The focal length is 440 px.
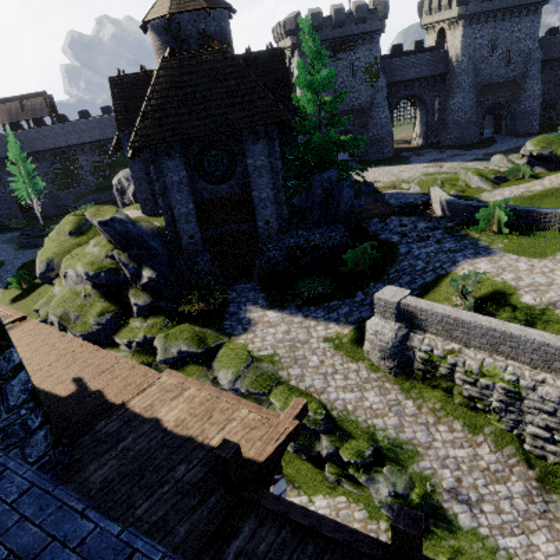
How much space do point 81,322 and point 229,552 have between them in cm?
1730

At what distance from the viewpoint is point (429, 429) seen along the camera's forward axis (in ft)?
49.0

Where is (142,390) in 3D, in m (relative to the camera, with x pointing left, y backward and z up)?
(3.40, -10.56, -2.73)

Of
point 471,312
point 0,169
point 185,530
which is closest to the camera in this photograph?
point 185,530

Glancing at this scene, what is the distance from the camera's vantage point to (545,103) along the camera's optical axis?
208 ft

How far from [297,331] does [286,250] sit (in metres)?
5.07

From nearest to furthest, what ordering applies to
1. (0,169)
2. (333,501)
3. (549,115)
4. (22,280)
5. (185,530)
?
(185,530)
(333,501)
(22,280)
(0,169)
(549,115)

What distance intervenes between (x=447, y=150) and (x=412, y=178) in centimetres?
1488

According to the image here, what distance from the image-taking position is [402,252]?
20975 millimetres

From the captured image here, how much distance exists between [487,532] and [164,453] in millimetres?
9500

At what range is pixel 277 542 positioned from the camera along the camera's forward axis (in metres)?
6.65

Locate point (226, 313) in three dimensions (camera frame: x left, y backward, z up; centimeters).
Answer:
(252, -2057, -164)

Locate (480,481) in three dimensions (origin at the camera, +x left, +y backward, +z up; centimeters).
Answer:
(-608, -1336, -618)

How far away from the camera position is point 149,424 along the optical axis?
9.42 metres

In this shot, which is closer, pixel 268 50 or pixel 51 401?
pixel 51 401

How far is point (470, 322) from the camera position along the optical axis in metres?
14.6

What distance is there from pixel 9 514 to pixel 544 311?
1594 centimetres

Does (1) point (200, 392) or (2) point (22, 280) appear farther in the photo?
(2) point (22, 280)

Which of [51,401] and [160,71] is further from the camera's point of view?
[160,71]

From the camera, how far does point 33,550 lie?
262 centimetres

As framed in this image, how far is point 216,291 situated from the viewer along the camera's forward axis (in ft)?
68.6

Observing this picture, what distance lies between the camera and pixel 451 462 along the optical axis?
13.9 m

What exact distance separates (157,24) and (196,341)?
2231 centimetres
